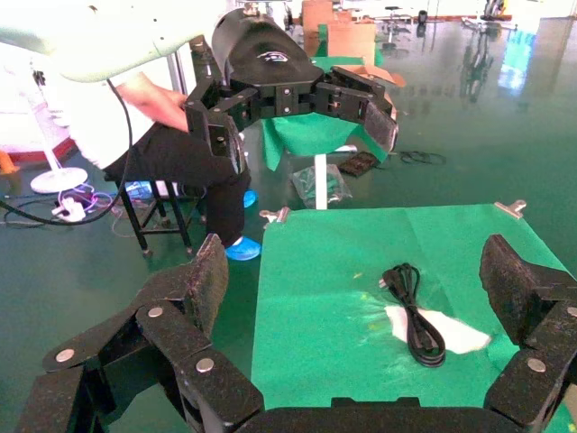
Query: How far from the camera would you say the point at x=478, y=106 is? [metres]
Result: Maybe 3.312 metres.
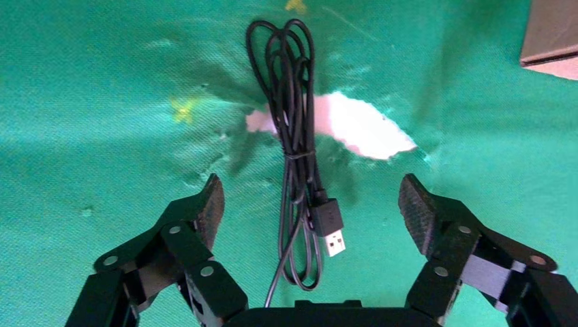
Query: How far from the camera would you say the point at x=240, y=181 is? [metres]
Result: Maybe 0.171 metres.
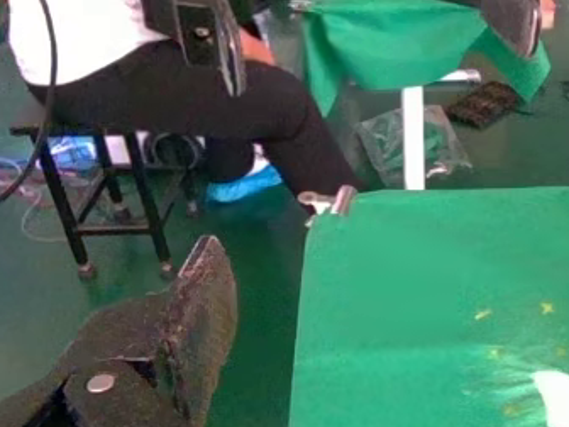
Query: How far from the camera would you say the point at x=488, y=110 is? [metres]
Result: Maybe 2.492 metres.
